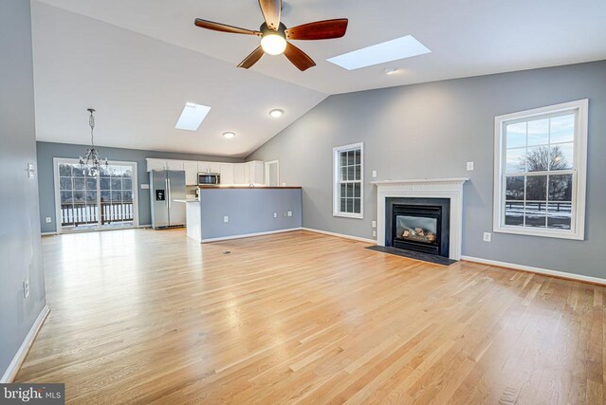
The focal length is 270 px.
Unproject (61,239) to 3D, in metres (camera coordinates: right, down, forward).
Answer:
(-5.40, 0.83, 5.94)

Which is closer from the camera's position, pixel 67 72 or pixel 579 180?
pixel 579 180

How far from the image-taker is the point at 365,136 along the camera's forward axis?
545 centimetres

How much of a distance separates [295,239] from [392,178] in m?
2.37

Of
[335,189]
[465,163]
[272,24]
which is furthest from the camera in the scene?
[335,189]

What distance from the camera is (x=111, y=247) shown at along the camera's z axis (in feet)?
16.9

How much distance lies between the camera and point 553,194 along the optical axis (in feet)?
11.2

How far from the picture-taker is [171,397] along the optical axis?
4.64 ft

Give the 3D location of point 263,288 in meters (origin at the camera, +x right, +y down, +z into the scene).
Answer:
(-0.45, 0.97, 2.98)

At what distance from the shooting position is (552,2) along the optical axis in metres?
2.21

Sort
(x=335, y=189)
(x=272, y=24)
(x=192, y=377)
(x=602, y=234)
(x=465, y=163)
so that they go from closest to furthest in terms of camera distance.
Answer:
1. (x=192, y=377)
2. (x=272, y=24)
3. (x=602, y=234)
4. (x=465, y=163)
5. (x=335, y=189)

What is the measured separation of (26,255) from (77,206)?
21.1 feet

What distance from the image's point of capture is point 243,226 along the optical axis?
6.15m

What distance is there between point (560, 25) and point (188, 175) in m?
8.19

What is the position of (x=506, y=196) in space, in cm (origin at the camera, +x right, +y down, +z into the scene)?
(287, -8, 376)

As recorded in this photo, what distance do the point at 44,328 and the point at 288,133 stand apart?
20.4 ft

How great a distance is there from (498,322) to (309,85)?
4534mm

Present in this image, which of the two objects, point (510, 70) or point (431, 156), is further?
point (431, 156)

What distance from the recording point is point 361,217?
556 centimetres

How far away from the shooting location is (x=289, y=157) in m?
7.40

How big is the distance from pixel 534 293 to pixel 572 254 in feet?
3.04

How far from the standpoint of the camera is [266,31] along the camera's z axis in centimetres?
259

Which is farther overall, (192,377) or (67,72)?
(67,72)
